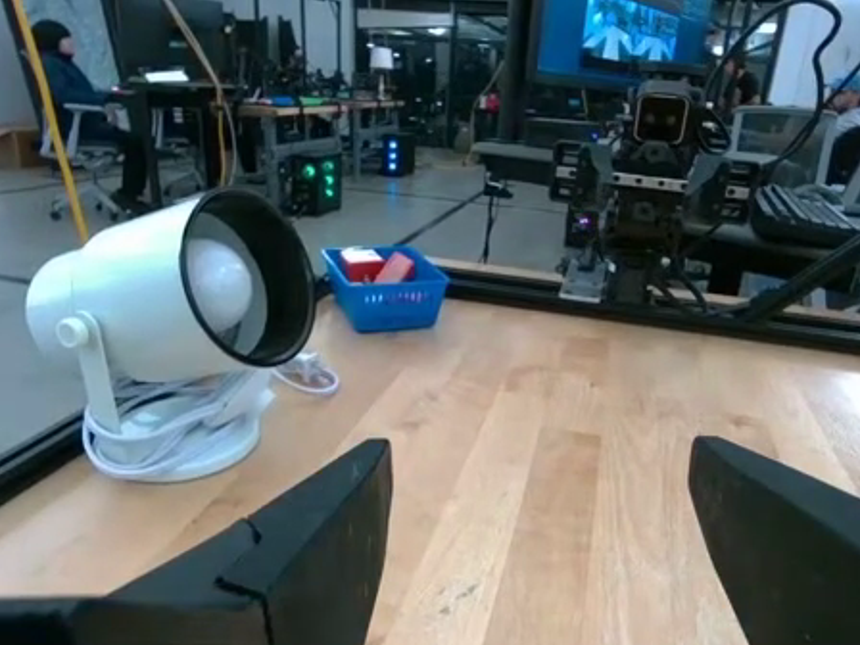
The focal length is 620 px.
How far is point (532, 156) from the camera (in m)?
1.175
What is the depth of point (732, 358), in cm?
66.8
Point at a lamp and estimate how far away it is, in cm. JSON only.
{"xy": [171, 306], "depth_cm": 32.9}
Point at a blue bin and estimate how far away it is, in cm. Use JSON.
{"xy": [384, 306], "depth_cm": 65.6}
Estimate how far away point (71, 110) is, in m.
3.925
